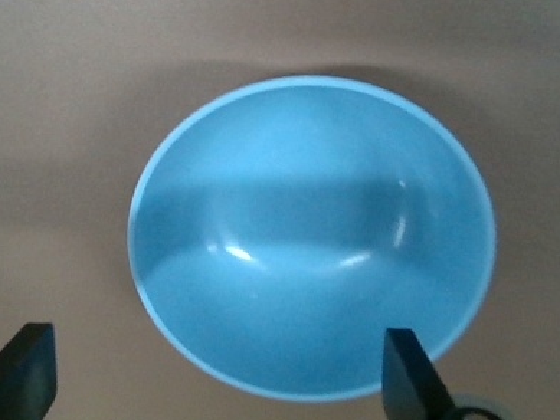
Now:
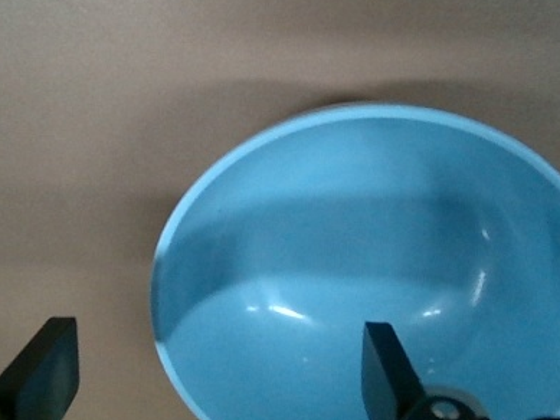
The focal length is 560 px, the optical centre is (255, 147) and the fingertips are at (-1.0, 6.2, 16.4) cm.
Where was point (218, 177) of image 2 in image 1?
[183, 134]
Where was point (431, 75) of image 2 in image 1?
[365, 61]
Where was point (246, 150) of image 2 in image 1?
[208, 110]
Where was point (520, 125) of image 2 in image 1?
[440, 105]
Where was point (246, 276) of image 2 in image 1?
[210, 229]
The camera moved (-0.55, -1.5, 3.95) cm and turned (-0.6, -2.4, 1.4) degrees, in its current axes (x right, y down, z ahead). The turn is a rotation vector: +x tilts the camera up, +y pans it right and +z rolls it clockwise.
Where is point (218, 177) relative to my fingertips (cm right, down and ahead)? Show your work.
In image 1: (183, 134)
Lens distortion: small
Corrected for the turn = (183, 134) rotated by (0.6, 2.4, -1.4) degrees = (206, 130)
Disparity in y = 130 - 177 = -47 px
Pixels from centre = 130 - 147 = -17 px
Depth = (focal length × move down - pixels from centre × move ahead) / disparity = (560 × (-1.5) - (-17) × 3.95) / (-47) = (-840 - (-67.15)) / (-47) = -772.85 / (-47) = 16.4 cm
Right of the camera = (x - centre x) × depth / focal length = (218 - 255) × 16.4 / 560 = -1.1 cm
Down from the camera = (y - centre y) × depth / focal length = (177 - 147) × 16.4 / 560 = 0.9 cm
From the fingertips = (right, down, depth) - fingertips = (-1.1, 0.9, 16.4) - (-1.0, 6.2, 16.4) = (-0.1, -5.3, 0.0) cm
Between the fingers? no
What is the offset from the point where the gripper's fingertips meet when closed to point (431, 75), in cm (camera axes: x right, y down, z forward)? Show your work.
In image 1: (365, 61)
Lens distortion: small
Corrected for the turn = (365, 61) rotated by (0.6, 2.4, -1.4) degrees = (388, 51)
Disparity in x = 388 - 431 = -43 px
Pixels from centre = 388 - 255 = 133 px
Depth = (focal length × move right - pixels from centre × move ahead) / disparity = (560 × (-0.55) - 133 × 3.95) / (-43) = (-308 - 525.35) / (-43) = -833.35 / (-43) = 19.4 cm
Right of the camera = (x - centre x) × depth / focal length = (431 - 255) × 19.4 / 560 = 6.1 cm
Down from the camera = (y - centre y) × depth / focal length = (75 - 147) × 19.4 / 560 = -2.5 cm
From the fingertips = (right, down, depth) - fingertips = (6.1, -2.5, 19.4) - (-1.0, 6.2, 16.4) = (7.1, -8.7, 3.0) cm
Between the fingers? no
